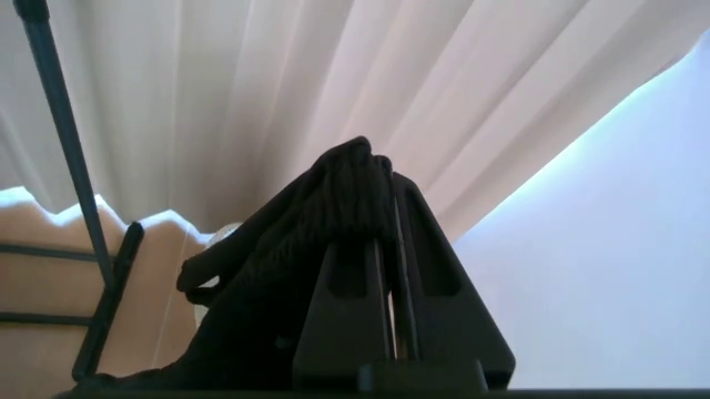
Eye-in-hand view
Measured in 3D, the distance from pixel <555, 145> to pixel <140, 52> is 91.2 centimetres.
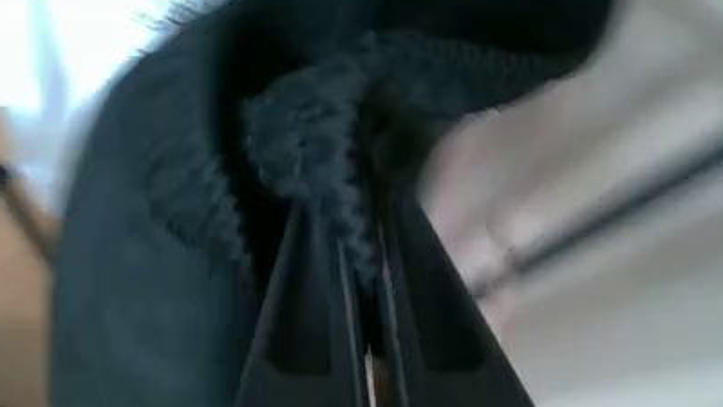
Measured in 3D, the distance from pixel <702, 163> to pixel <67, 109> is 65.8 centimetres.
